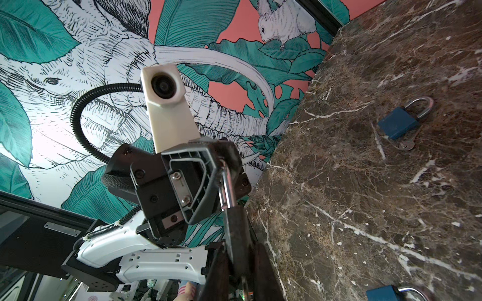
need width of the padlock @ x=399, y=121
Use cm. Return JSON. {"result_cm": 4.0}
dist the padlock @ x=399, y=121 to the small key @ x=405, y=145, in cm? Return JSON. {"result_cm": 4.0}
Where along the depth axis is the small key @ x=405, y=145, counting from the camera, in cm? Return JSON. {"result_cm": 26.9}
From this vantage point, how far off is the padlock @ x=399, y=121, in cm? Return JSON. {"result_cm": 28.1}
